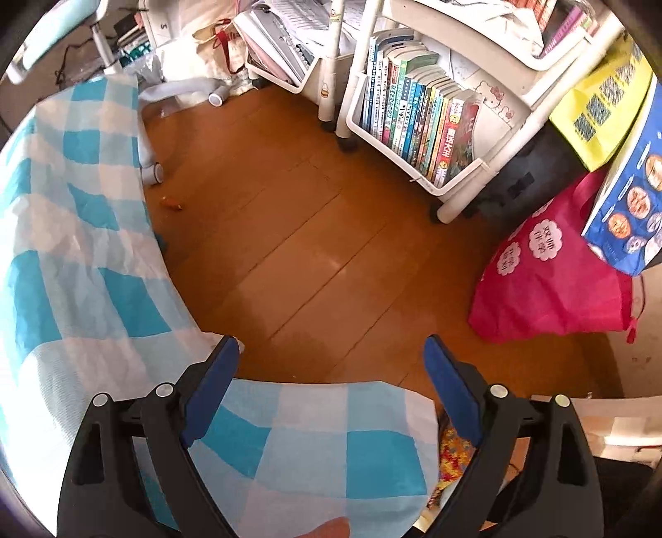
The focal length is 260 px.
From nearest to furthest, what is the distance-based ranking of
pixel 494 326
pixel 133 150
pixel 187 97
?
1. pixel 133 150
2. pixel 494 326
3. pixel 187 97

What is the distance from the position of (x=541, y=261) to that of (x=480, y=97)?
1.232 feet

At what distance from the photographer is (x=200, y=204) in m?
0.513

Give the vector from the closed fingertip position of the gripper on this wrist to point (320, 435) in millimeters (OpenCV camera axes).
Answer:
(-6, 85, 25)

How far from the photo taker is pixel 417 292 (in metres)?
0.508

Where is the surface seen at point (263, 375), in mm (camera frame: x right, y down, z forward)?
(-121, 198, 433)

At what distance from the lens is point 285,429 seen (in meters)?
0.156

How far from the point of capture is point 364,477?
0.396ft

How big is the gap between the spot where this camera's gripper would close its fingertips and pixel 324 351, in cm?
35.0

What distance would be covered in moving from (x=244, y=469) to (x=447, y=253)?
0.560 meters

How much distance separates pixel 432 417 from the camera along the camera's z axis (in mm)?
189

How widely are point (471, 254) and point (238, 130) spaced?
2.220ft

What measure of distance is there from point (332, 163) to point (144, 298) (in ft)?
1.705

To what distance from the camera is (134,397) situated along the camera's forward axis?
0.284 ft

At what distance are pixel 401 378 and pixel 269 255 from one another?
360 millimetres

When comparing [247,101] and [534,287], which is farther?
[247,101]

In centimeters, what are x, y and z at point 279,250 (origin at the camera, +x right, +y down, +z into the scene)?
(-9.8, -3.6, 50.2)

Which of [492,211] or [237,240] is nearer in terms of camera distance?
[237,240]

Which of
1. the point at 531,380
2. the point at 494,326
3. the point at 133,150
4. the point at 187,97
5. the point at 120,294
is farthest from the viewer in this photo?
the point at 187,97

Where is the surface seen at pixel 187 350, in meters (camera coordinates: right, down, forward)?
(-0.106, 0.061, 0.163)

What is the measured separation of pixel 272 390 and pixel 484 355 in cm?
51.2

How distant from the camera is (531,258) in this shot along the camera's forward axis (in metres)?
0.341

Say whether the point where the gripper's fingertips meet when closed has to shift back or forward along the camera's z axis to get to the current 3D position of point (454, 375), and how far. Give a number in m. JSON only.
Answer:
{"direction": "back", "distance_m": 0.053}

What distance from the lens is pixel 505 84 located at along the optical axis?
0.685 feet

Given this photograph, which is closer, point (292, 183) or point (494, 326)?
point (494, 326)

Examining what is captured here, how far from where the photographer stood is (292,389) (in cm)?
20.3

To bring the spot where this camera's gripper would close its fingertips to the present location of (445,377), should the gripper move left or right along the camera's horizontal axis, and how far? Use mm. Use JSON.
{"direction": "right", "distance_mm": 46}
